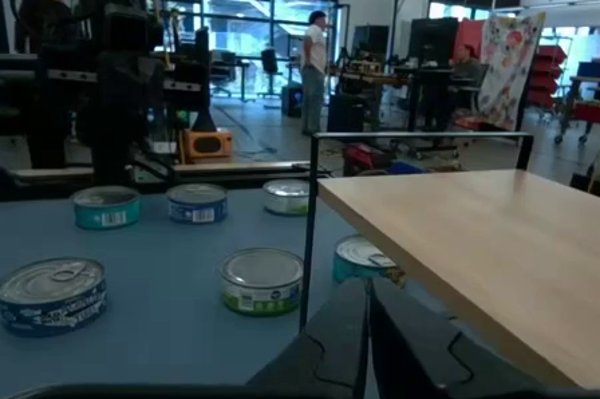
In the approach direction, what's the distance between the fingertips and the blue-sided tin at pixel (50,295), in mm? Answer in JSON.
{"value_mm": 218}
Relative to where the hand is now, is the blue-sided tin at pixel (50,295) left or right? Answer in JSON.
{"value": "left"}
